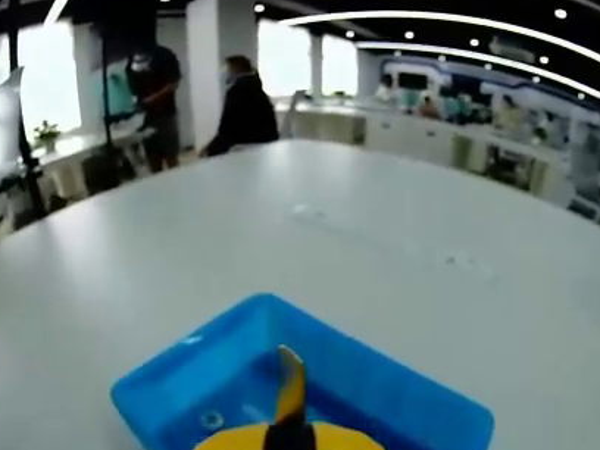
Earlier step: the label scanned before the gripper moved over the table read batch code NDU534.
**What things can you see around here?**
I can see a tray, a large table, part of a gripper, people, windows, a potted plant, counters and ceiling lights.

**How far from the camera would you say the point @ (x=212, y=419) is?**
About 0.163 metres.

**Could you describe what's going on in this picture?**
A gripper with a yellow part is held over an open tray on a broad, pale table in a bright indoor room. A few people are in the background, near windows and counters. Long curved strips of light run across the dark ceiling.

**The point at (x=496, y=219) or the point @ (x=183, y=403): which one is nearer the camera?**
The point @ (x=183, y=403).

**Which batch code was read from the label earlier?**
NDU534

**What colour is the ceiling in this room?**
The ceiling is black, with white lights.

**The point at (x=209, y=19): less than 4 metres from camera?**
Yes.

